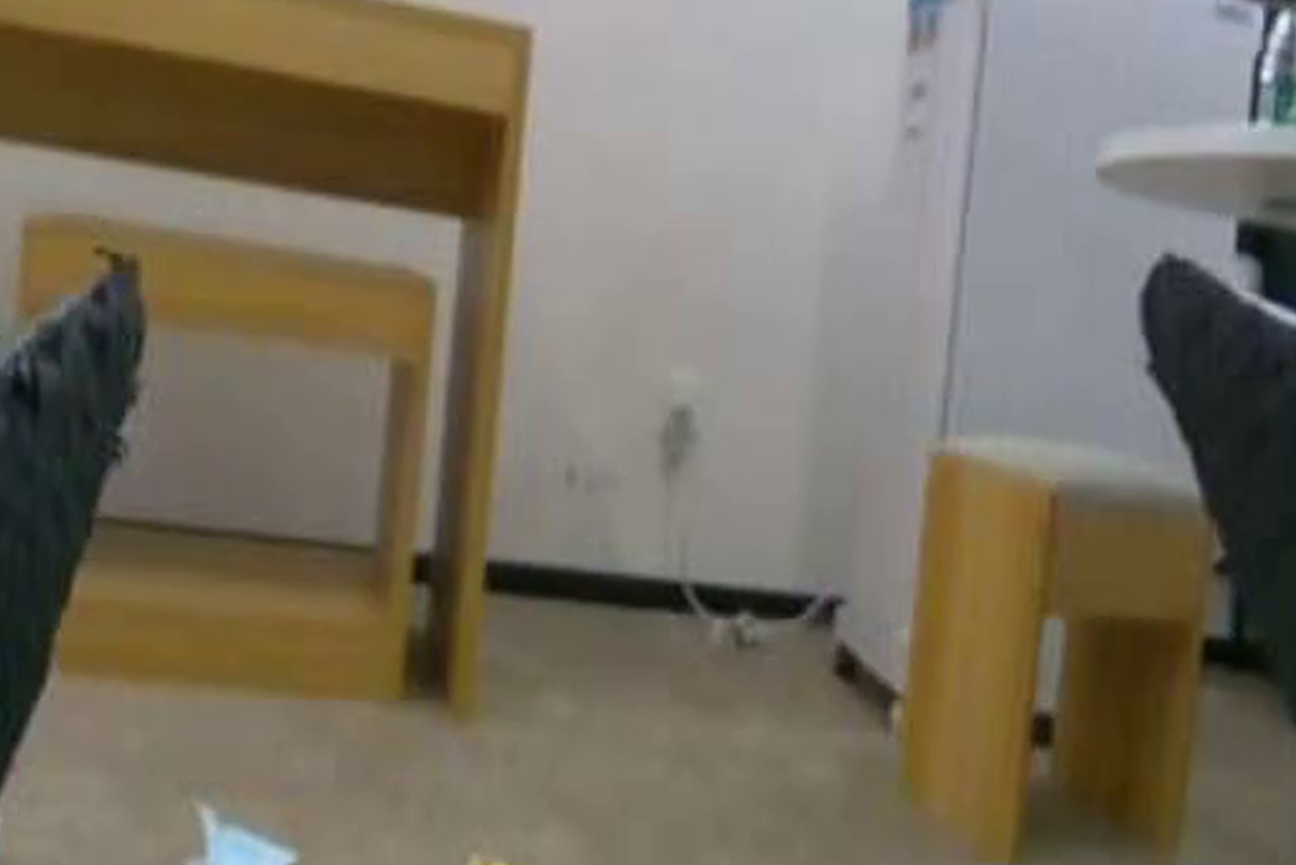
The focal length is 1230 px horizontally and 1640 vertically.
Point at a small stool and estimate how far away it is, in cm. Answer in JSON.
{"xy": [1043, 526], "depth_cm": 161.0}
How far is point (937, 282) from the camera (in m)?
2.005
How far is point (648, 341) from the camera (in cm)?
244.7
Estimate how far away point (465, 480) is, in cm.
176.2
